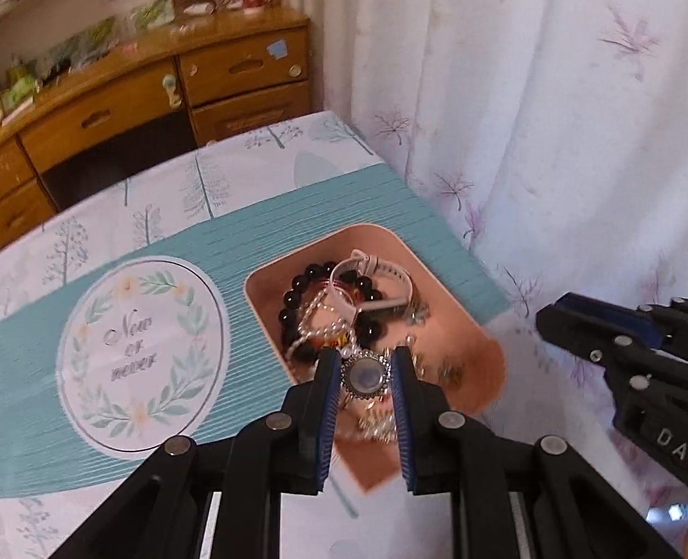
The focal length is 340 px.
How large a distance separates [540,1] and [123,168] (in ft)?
3.27

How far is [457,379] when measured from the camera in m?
0.24

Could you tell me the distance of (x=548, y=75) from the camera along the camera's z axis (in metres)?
0.24

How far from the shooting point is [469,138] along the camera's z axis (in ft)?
1.49

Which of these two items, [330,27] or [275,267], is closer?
[275,267]

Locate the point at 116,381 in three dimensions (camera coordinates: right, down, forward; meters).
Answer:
(-0.208, 0.094, 0.245)

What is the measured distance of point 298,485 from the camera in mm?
66

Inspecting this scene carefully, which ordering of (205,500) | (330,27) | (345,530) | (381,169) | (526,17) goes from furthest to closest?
1. (330,27)
2. (381,169)
3. (526,17)
4. (345,530)
5. (205,500)

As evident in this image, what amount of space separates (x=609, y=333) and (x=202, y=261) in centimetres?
33.2

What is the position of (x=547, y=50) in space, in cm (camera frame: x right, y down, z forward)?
(19.3, -22.1, 22.4)

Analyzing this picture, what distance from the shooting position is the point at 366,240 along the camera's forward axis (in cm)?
29.1

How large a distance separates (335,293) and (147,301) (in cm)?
19.3

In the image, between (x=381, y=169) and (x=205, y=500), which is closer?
(x=205, y=500)

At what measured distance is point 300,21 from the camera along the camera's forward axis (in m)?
0.67

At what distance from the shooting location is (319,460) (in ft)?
0.23

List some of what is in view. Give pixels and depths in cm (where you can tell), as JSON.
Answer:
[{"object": "pink plastic drawer-shaped tray", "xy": [487, 358], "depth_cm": 22.5}, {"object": "white-strapped watch", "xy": [375, 280], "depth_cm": 30.2}, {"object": "black bead bracelet", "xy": [309, 276]}, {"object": "round wreath motif", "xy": [139, 352], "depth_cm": 26.3}]

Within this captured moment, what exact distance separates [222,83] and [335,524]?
912mm

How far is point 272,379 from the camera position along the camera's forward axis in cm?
25.4
